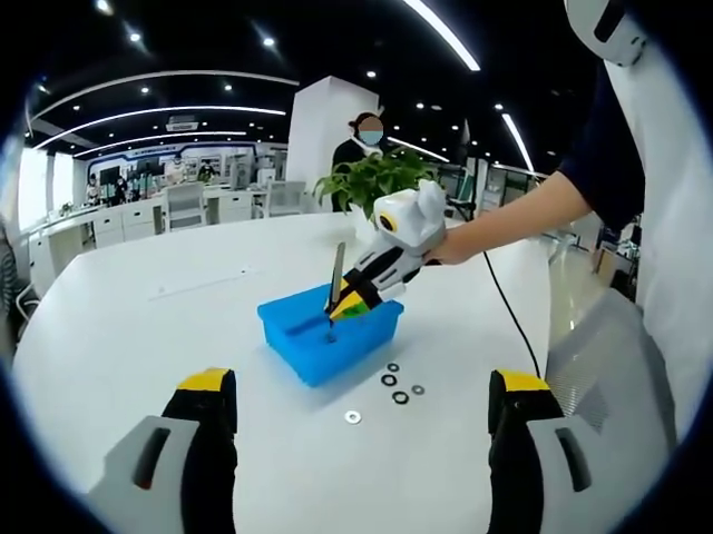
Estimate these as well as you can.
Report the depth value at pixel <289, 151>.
Roughly 139.7 inches
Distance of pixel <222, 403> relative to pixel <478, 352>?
Roughly 13.6 inches
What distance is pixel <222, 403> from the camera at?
Roughly 2.7 inches
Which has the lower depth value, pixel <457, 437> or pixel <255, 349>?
Pixel <457, 437>
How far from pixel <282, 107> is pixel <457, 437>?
Roughly 218.2 inches
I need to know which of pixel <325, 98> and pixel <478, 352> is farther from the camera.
Pixel <325, 98>
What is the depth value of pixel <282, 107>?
Roughly 156.9 inches
